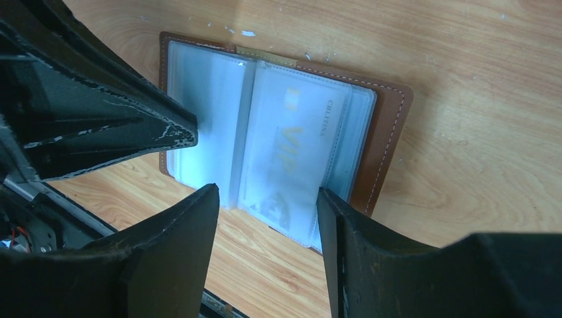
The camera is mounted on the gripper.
Prompt: How far does the point at 173,164 lie from the point of view of this shot?
Response: approximately 19.8 cm

Prompt: How much distance separates the camera from the point at 443,159?
Response: approximately 14.0 cm

Prompt: In three-dimensional space, how far apart are the point at 68,18 and the point at 464,187?
Response: approximately 20.3 cm

